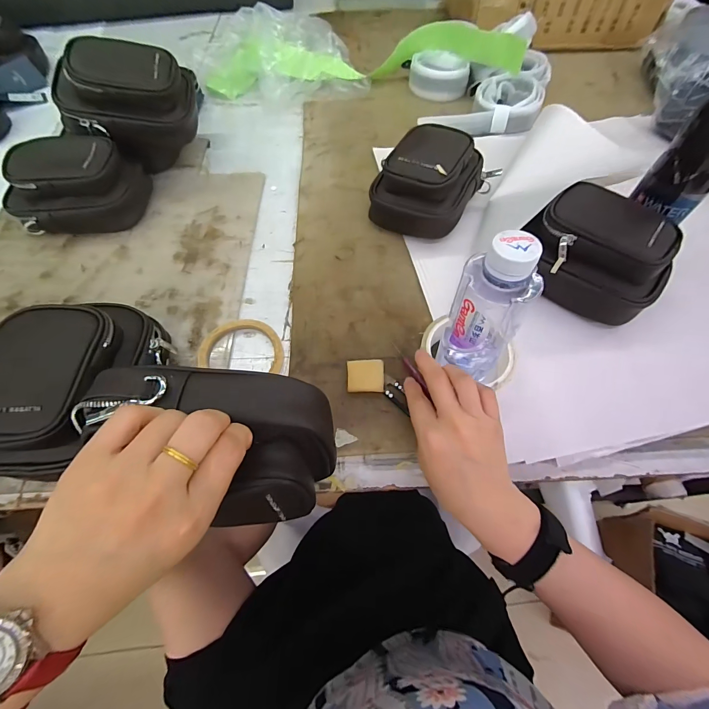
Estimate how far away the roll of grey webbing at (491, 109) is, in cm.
61.1
